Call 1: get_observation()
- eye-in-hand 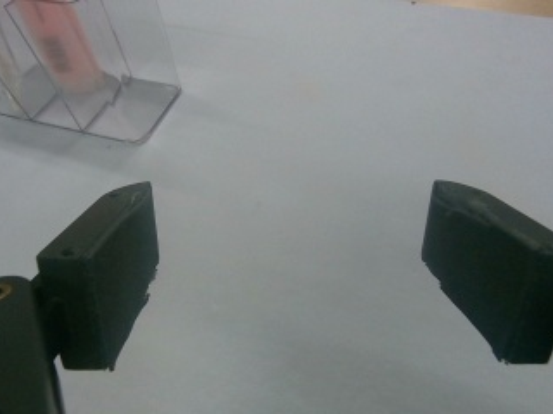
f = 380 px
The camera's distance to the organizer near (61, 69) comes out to 0.19 meters.
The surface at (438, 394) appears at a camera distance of 0.14 meters.
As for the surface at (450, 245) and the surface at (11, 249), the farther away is the surface at (11, 249).
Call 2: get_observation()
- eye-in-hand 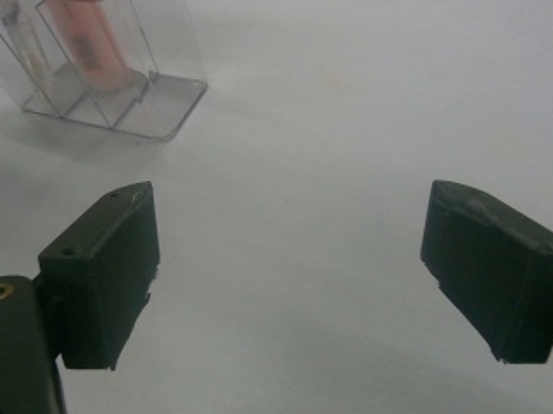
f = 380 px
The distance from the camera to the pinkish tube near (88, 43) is 0.18 meters.
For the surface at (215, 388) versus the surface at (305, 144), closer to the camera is the surface at (215, 388).
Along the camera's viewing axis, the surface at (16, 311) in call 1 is 0.06 meters out.
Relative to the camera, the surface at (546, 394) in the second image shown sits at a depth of 0.14 meters.
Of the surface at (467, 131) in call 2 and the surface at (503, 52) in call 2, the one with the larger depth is the surface at (503, 52) in call 2.
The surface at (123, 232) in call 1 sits 0.08 meters from the camera.
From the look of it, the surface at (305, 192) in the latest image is 0.20 meters from the camera.
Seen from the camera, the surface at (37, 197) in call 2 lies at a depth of 0.21 meters.
